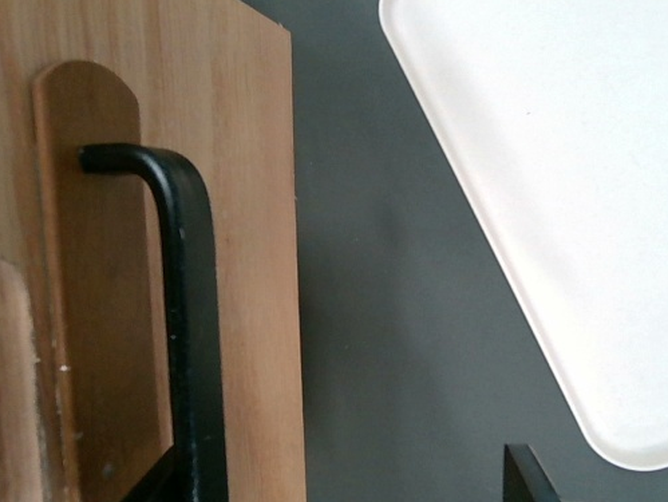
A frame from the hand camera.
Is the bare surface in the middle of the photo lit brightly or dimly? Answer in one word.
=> Dimly
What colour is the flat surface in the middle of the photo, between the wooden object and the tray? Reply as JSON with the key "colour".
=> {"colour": "grey"}
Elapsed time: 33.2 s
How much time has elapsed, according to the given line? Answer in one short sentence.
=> The elapsed time is 33.2 s.
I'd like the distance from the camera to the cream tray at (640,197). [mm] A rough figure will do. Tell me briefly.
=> Depth: 315 millimeters.
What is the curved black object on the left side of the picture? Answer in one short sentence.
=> It is a black handle.
